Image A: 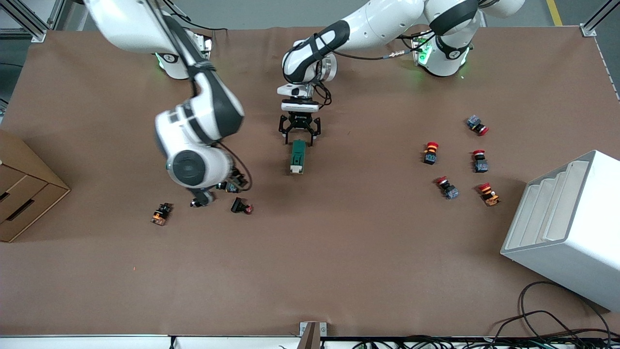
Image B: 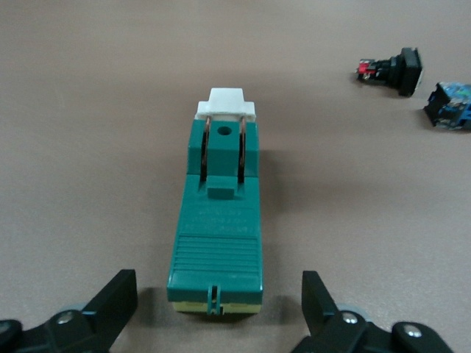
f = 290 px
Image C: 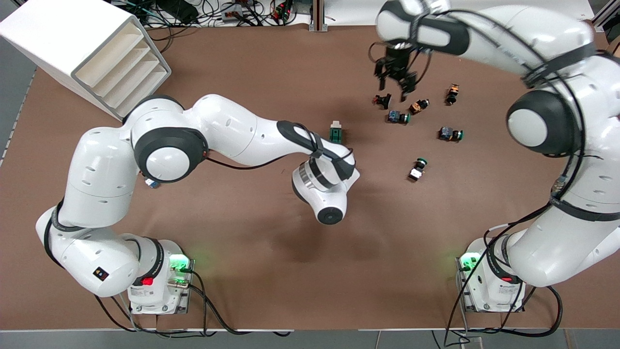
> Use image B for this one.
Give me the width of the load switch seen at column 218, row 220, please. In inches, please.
About 1.7 inches.
